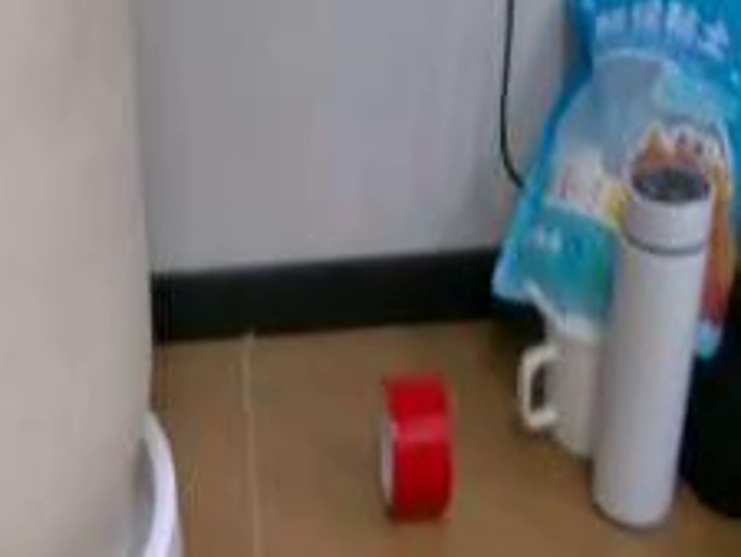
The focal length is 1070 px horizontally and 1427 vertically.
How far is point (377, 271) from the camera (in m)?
1.11
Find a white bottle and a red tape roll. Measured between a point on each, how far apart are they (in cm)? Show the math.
White bottle: at (657, 311), depth ≈ 82.1 cm
Red tape roll: at (419, 416), depth ≈ 88.0 cm
Gap in the image plane ≈ 18.4 cm
Depth gap = 88.0 - 82.1 = 5.9 cm
Distance = √(gap in the image plane² + depth gap²) = √(18.4² + 5.9²) = 19.3 cm
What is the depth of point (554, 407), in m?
0.95
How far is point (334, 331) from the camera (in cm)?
113.5
